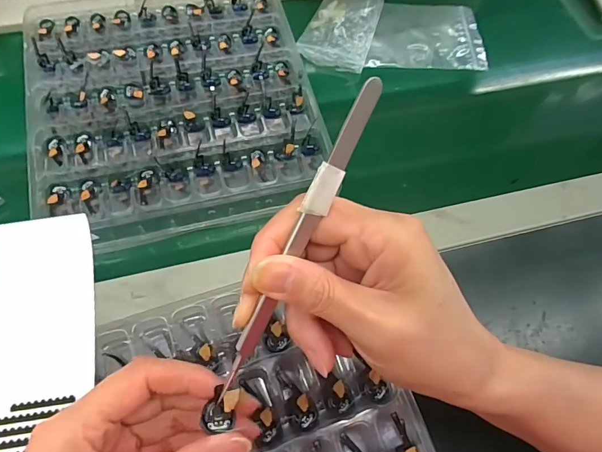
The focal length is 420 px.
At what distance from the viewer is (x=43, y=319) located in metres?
0.249

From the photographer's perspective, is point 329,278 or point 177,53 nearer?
point 329,278

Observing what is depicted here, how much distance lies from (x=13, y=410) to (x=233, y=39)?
0.369 metres

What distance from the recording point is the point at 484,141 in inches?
34.59

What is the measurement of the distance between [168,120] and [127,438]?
0.279 m

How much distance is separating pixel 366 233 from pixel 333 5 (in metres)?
0.418

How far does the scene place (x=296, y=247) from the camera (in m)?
0.176

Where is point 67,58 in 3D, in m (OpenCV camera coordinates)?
(-0.221, -0.158, 0.404)

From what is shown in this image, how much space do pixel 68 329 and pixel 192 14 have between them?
13.58 inches

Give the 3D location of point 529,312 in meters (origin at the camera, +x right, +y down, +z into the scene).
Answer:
(0.201, 0.077, 0.369)

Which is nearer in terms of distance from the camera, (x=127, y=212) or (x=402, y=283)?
(x=402, y=283)

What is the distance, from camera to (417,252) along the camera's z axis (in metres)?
0.171

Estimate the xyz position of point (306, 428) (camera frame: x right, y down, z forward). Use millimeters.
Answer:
(3, 124, 252)

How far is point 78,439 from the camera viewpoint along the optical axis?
6.52 inches

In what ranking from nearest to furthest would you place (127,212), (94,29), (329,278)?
(329,278), (127,212), (94,29)

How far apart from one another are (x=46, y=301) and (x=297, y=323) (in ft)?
0.550

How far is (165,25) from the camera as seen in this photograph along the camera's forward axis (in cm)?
43.8

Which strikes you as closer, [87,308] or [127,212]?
[87,308]

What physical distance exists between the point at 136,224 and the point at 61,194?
67 millimetres

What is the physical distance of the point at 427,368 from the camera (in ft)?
0.563

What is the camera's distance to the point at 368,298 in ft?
0.568

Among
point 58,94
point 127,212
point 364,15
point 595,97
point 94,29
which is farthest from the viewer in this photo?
point 595,97

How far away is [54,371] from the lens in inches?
9.44
